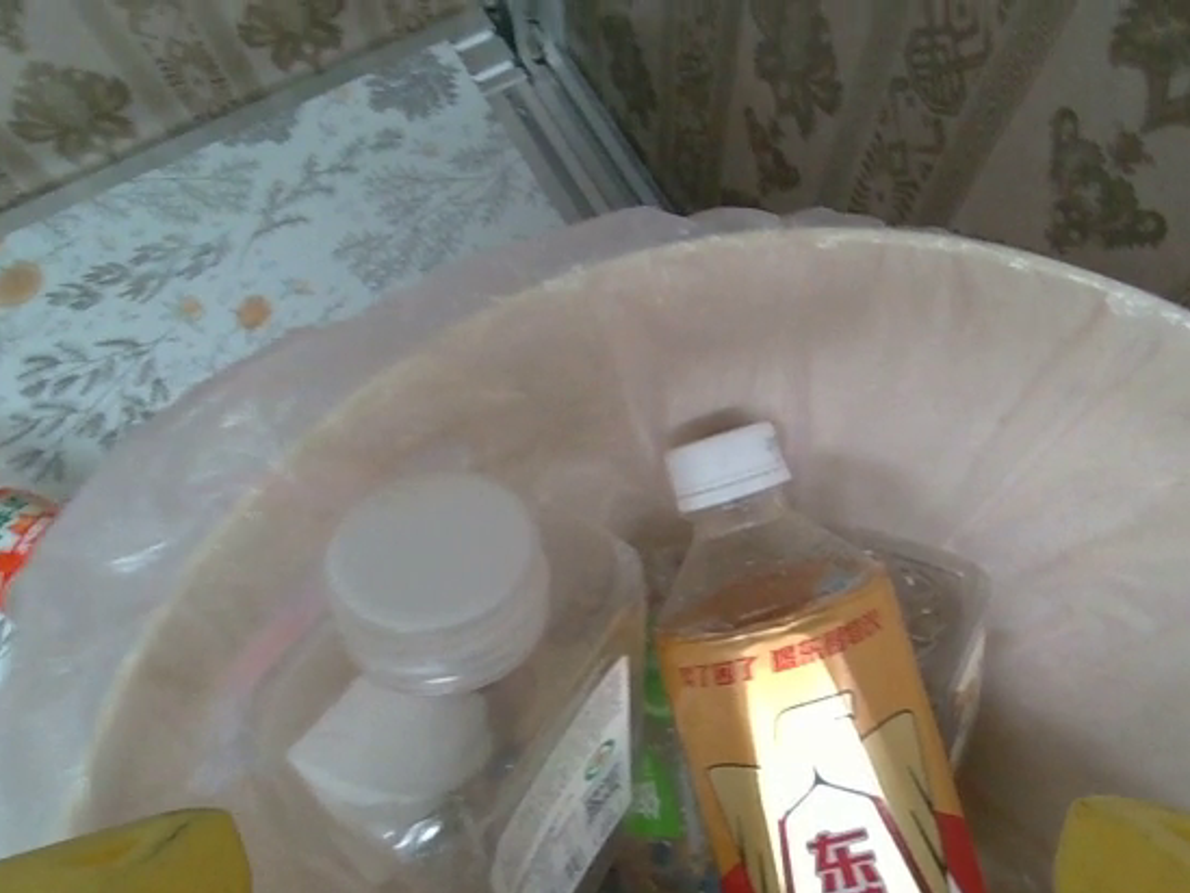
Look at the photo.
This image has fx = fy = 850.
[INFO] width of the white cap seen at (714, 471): 0.016 m
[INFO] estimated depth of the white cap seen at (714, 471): 0.214 m
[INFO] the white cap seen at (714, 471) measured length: 0.029 m
